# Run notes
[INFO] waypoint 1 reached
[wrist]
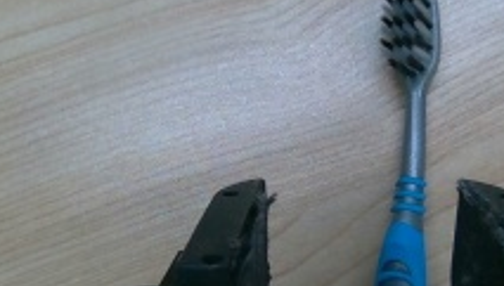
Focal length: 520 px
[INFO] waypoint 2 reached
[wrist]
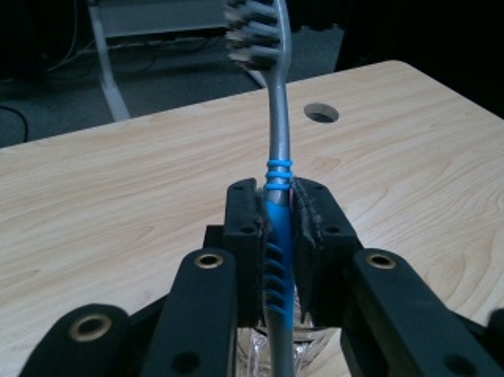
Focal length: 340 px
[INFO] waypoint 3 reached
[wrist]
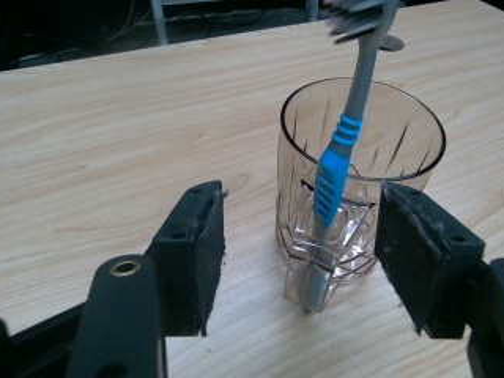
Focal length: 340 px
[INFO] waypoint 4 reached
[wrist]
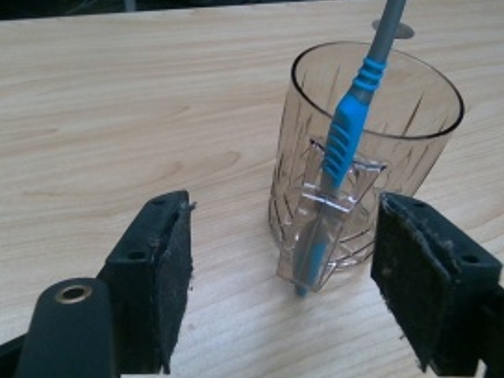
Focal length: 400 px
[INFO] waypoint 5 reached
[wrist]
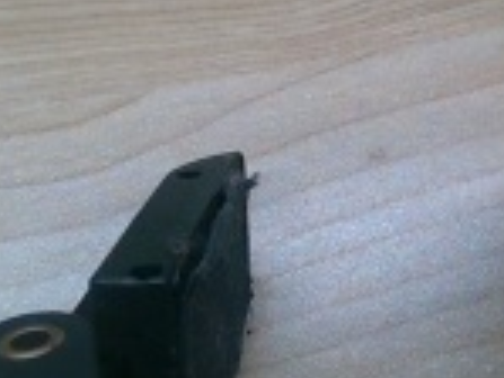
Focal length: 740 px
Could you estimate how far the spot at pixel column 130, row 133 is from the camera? 125 millimeters
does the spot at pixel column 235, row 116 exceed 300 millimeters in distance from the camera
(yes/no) no
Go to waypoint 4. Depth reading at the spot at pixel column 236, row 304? 208 millimeters
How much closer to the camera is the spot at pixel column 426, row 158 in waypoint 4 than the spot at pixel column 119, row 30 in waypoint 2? 1280 millimeters
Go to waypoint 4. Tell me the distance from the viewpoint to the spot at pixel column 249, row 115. 323 millimeters
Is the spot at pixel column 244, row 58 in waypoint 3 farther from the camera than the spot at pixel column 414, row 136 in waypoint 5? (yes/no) yes
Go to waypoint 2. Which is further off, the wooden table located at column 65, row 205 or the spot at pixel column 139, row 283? the wooden table located at column 65, row 205
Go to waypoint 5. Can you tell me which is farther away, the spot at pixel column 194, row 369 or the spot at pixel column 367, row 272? the spot at pixel column 367, row 272
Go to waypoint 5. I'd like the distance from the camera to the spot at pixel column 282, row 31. 134 millimeters
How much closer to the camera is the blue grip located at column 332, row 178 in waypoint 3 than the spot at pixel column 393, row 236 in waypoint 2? 217 millimeters
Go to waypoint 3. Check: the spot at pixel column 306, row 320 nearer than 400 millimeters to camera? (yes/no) yes
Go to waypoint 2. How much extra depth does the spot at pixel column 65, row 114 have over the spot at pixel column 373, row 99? 959 millimeters
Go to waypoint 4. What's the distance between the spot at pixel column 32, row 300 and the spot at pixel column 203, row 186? 118 millimeters
